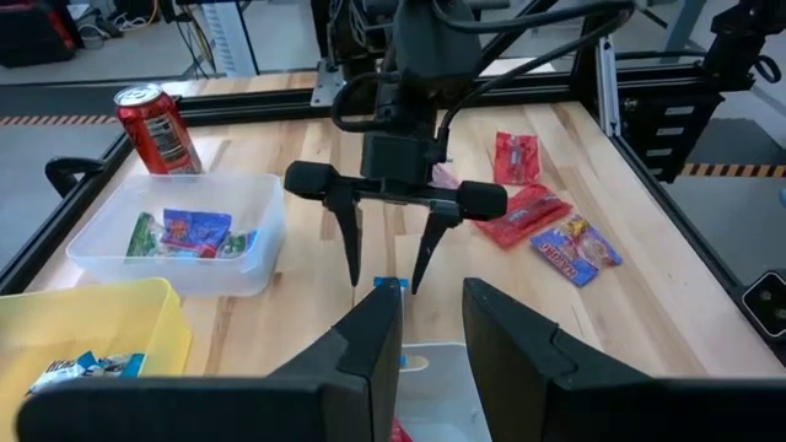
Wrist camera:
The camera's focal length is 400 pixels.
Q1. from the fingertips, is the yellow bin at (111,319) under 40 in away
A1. yes

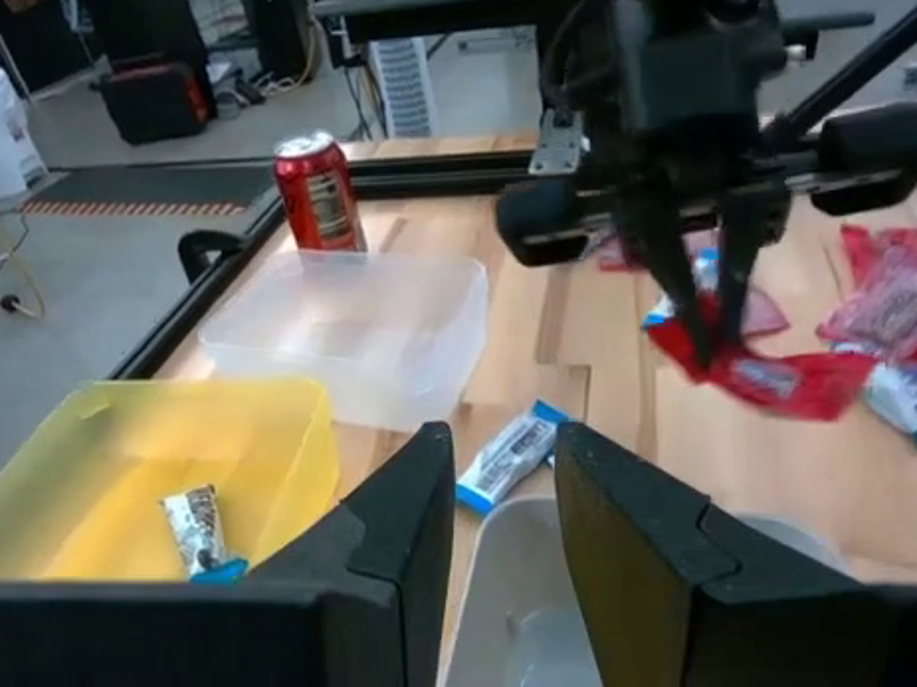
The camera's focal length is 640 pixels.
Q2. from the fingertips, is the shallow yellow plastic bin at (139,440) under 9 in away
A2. no

